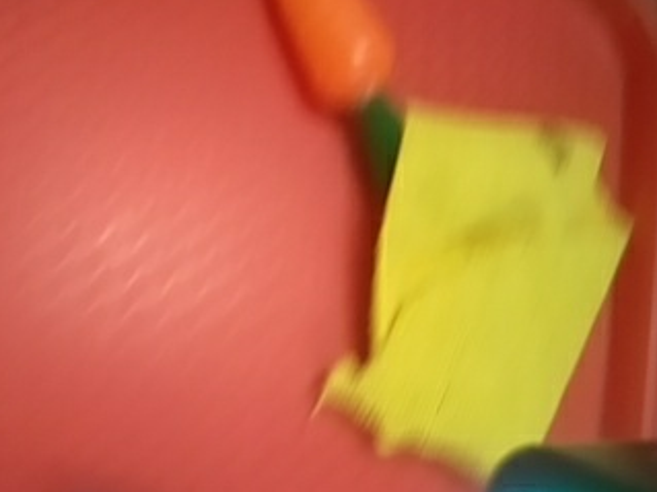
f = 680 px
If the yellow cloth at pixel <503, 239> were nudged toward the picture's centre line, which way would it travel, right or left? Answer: Left.
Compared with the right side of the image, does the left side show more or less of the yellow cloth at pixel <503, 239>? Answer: Less.
